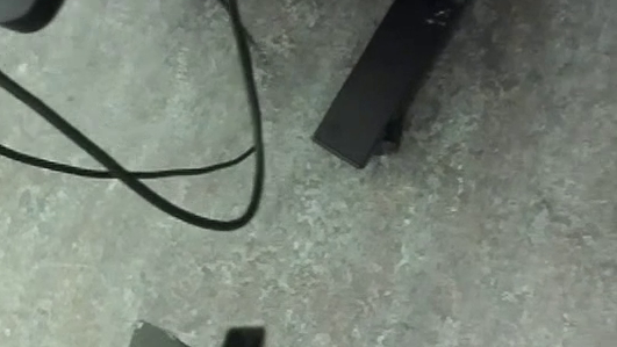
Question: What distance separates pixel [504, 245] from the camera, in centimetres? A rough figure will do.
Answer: 99 cm.

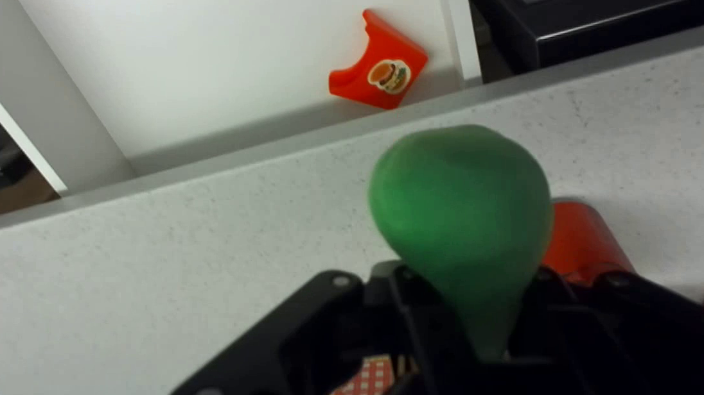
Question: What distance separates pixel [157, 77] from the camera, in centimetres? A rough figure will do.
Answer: 48 cm.

